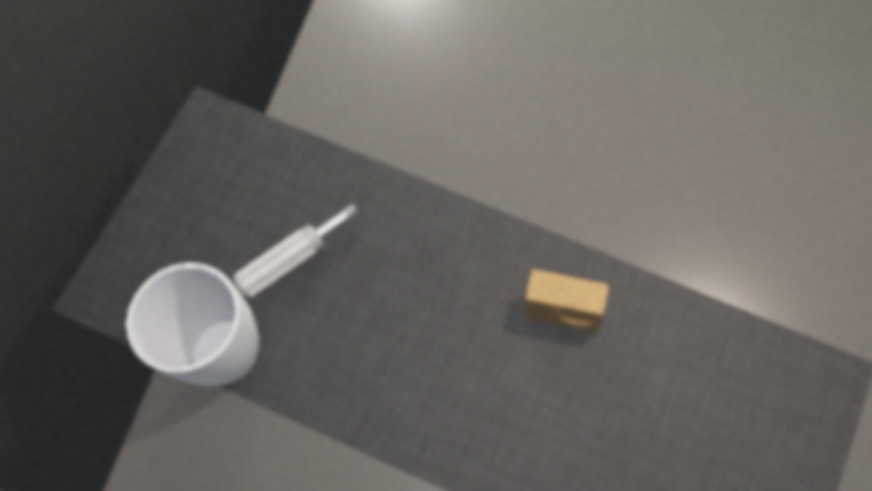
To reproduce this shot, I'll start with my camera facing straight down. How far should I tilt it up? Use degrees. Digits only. 21
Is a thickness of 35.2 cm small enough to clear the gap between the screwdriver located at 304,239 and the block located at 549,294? No.
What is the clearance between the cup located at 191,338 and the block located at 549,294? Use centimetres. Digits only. 20.8
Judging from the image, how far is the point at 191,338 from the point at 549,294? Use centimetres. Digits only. 29.2
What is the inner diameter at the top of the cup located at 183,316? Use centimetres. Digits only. 7.5
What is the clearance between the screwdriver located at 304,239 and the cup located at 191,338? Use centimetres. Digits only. 1.6
